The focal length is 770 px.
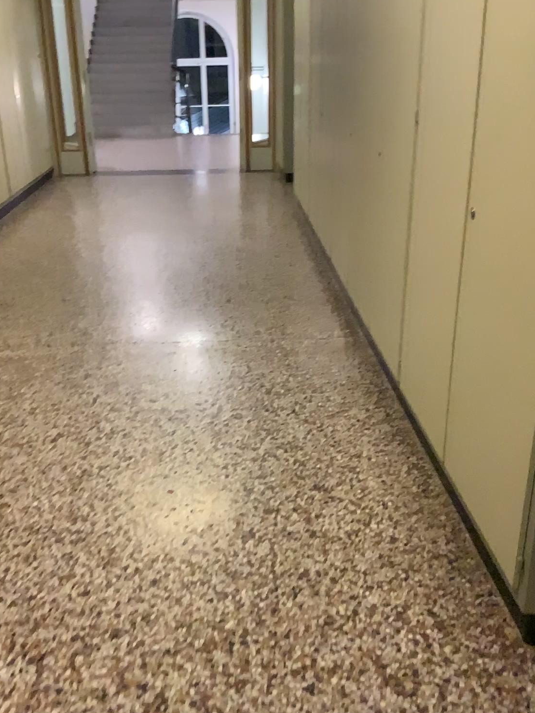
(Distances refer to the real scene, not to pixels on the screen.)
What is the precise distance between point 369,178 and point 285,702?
2.42m

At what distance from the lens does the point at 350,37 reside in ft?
12.7

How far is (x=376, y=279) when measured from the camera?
11.2 feet

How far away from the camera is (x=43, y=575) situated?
86.3 inches

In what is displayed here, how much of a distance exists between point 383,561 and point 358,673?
17.9 inches

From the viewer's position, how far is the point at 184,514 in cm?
249

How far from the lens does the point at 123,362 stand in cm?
370

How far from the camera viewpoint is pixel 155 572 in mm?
2208

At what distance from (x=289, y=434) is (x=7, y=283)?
2.73 m

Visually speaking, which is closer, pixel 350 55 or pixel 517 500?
pixel 517 500

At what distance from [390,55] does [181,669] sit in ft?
7.73

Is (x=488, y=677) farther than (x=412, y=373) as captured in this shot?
No

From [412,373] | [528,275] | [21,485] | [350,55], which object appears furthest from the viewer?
[350,55]

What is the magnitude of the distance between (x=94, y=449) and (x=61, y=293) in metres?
2.03

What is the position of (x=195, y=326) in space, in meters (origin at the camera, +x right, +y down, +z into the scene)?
(-0.39, -0.16, 4.13)

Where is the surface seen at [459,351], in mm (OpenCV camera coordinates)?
(557, -14, 2245)

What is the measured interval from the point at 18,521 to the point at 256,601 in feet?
2.85

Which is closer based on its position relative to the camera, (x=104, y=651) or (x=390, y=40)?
(x=104, y=651)

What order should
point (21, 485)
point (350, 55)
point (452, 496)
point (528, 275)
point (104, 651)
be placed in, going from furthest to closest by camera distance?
point (350, 55), point (21, 485), point (452, 496), point (104, 651), point (528, 275)

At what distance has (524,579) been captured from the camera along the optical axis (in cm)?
186

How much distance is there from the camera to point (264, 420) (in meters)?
3.11

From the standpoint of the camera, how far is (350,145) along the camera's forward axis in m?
3.96

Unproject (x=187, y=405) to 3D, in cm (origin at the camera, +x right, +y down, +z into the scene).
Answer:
(-34, 21, 325)
